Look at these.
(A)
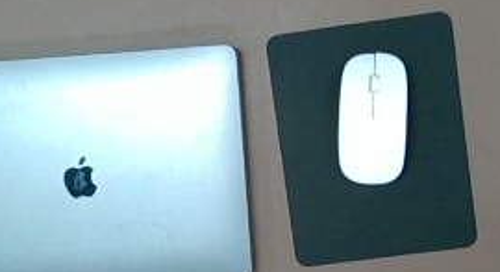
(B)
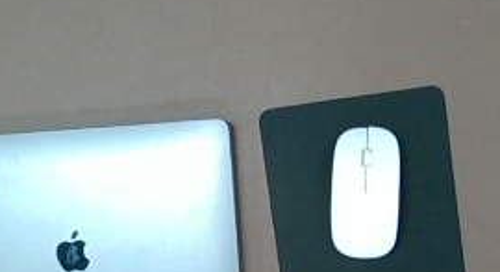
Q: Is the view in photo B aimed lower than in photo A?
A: No
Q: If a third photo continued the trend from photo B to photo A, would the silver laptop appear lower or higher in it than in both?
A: Higher
